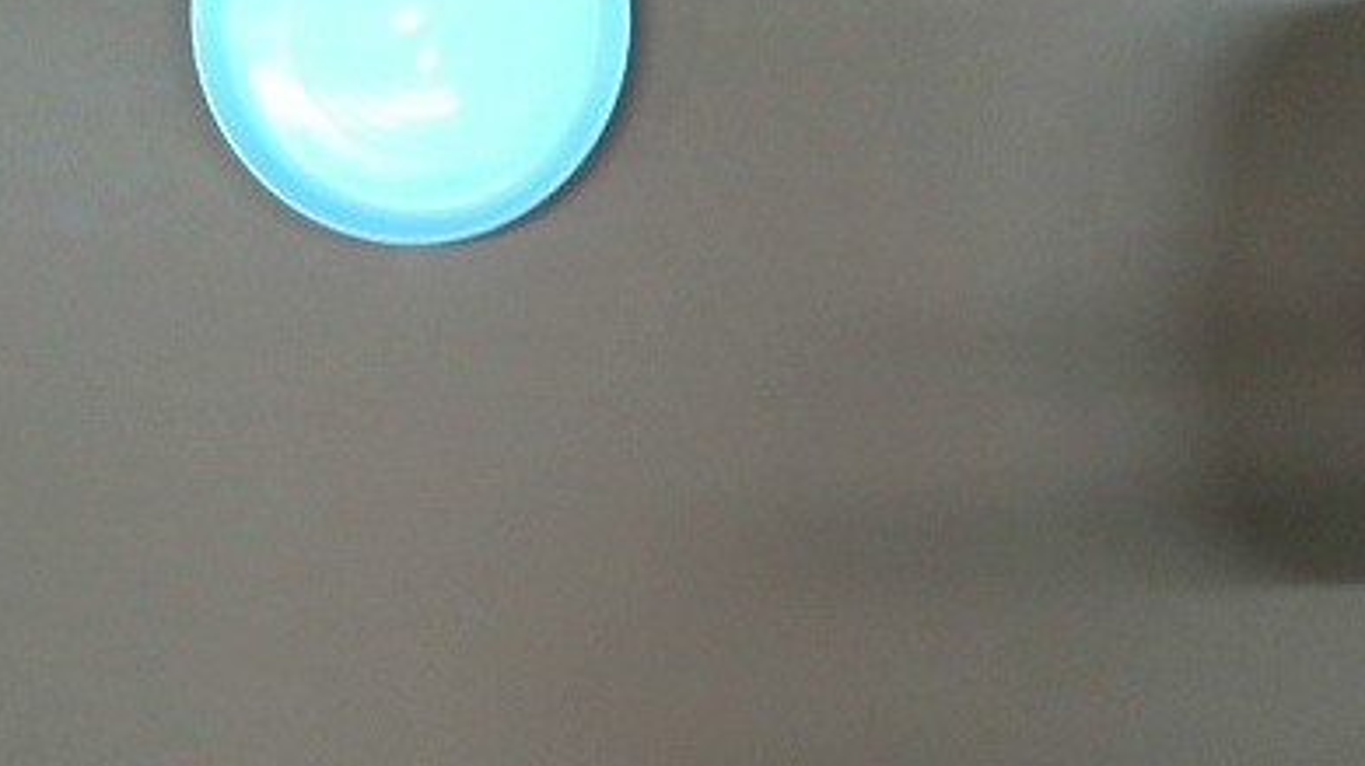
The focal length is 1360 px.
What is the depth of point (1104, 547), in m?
0.610
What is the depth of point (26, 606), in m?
0.624
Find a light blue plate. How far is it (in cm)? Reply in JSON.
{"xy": [411, 8], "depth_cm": 57.8}
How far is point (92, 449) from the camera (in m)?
0.613
